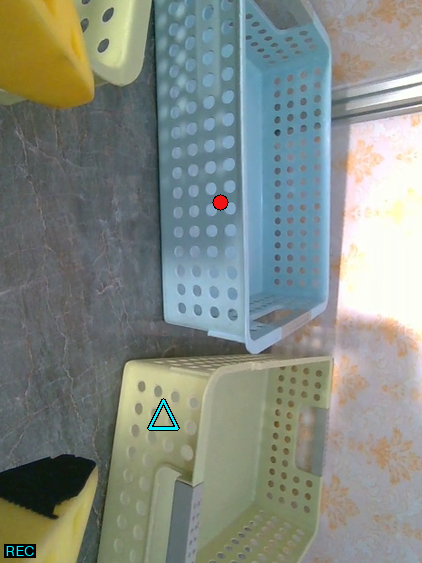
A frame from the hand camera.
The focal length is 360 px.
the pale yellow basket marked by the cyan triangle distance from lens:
23 centimetres.
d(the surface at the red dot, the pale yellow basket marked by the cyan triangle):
15 centimetres.
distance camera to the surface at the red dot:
25 centimetres.
